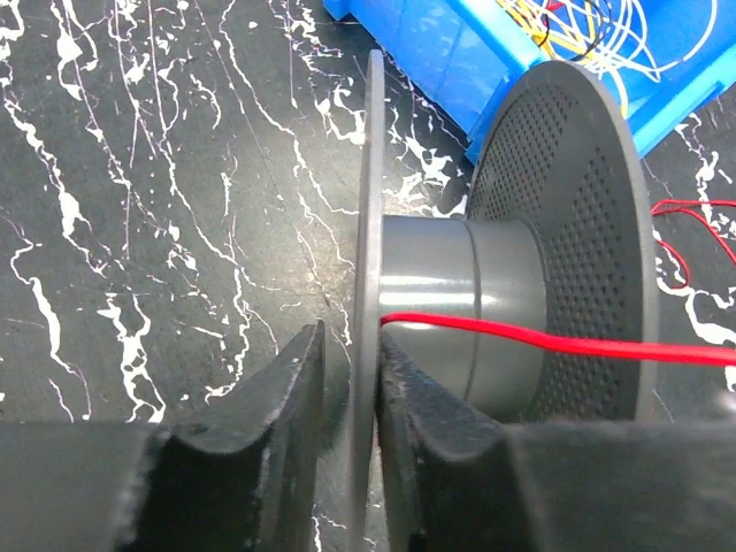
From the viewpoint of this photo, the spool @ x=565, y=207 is 16.1 cm away.
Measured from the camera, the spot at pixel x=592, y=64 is 28.3 cm away.
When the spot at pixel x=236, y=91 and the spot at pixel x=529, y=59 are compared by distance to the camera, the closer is the spot at pixel x=529, y=59.
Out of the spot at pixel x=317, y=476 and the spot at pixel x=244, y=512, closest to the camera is the spot at pixel x=244, y=512.
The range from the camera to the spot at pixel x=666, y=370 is 31.1 cm.
